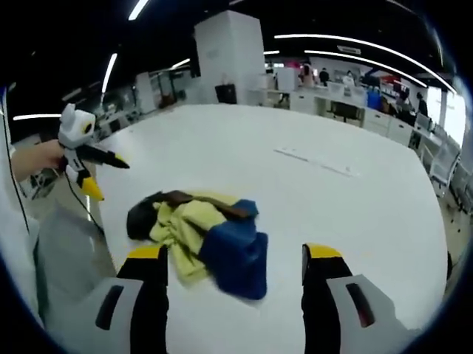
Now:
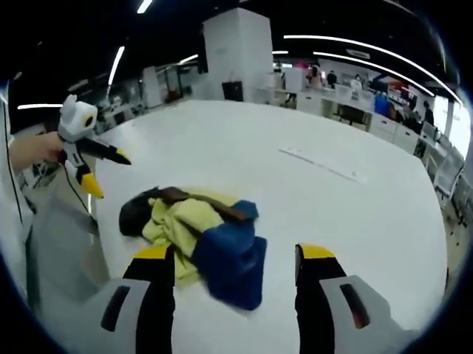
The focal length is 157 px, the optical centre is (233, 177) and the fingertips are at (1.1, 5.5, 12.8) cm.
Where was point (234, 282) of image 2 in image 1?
[240, 275]
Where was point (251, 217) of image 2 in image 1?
[251, 214]
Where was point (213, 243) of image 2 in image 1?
[218, 239]
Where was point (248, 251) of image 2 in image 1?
[251, 245]
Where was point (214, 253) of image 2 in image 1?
[220, 249]
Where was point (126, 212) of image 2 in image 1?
[132, 216]
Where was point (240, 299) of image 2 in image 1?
[246, 290]
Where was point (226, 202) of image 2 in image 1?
[227, 202]
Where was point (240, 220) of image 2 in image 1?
[242, 217]
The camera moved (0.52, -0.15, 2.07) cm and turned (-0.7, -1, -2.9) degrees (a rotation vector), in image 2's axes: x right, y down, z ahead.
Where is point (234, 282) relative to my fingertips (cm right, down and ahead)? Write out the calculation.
Same point in image 1: (240, 275)
Lens distortion: too large to triangulate
Estimated depth: about 16.8 cm
Right of the camera: about 0.1 cm
Down from the camera: about 13.5 cm
Offset = (right, down, depth) - fingertips = (0.1, 13.5, 16.8) - (1.1, 5.5, 12.8) = (-1.0, 8.0, 4.0) cm
Between the fingers? no
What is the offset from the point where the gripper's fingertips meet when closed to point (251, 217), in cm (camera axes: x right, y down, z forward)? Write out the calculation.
Same point in image 1: (251, 214)
Lens distortion: small
With the camera's turn undone = (251, 214) rotated by (0.7, 1, 2.9) degrees = (252, 213)
Shift in y = 213 - 217 = -4 px, too small to triangulate
Estimated depth: about 27.6 cm
Right of the camera: about 3.1 cm
Down from the camera: about 7.2 cm
Offset = (right, down, depth) - fingertips = (3.1, 7.2, 27.6) - (1.1, 5.5, 12.8) = (2.0, 1.7, 14.8) cm
Between the fingers? no
